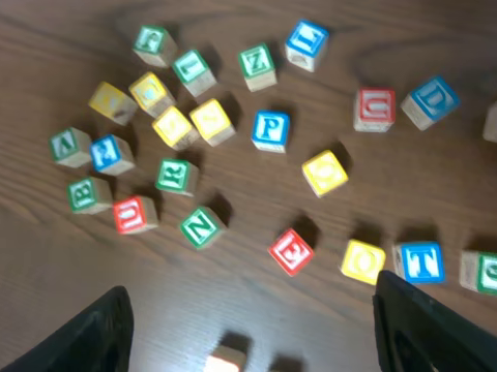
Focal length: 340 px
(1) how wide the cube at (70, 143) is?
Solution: 0.039 m
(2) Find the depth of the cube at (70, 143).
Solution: 0.349 m
